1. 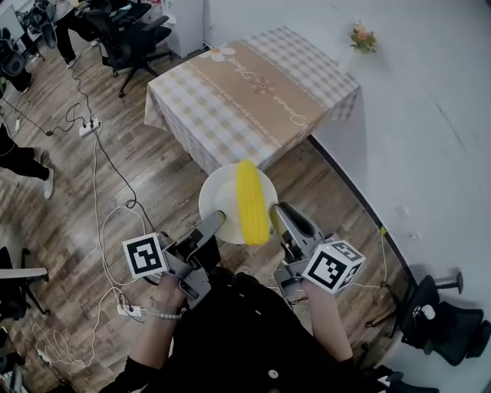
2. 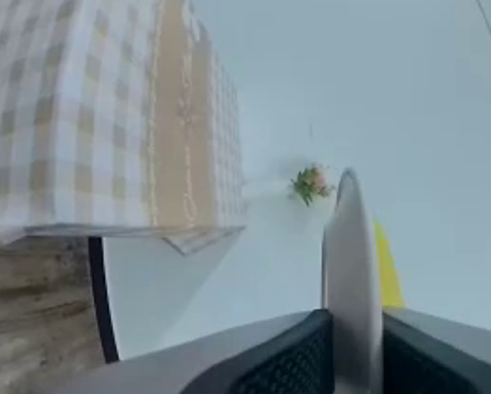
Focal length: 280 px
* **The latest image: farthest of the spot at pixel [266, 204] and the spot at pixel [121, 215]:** the spot at pixel [266, 204]
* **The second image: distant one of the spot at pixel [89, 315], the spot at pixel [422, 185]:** the spot at pixel [89, 315]
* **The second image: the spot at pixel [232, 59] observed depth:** 127.3 centimetres
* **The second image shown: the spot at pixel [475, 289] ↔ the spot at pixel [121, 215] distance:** 125.3 centimetres
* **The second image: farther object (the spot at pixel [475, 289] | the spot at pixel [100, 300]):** the spot at pixel [100, 300]
